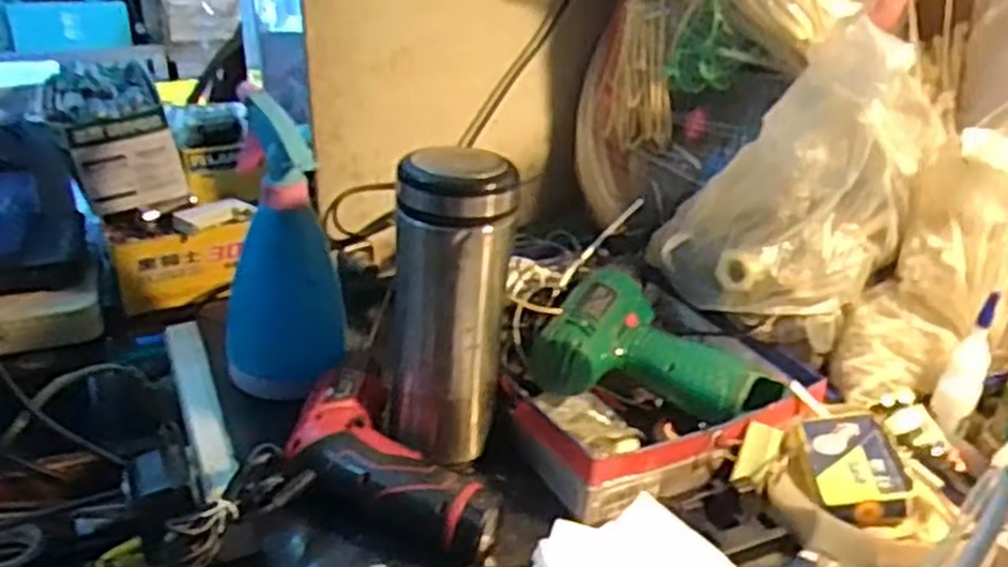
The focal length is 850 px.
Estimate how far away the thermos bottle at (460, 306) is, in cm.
53.0
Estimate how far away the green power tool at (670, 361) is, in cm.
58.6
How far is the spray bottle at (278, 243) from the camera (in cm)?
58.3
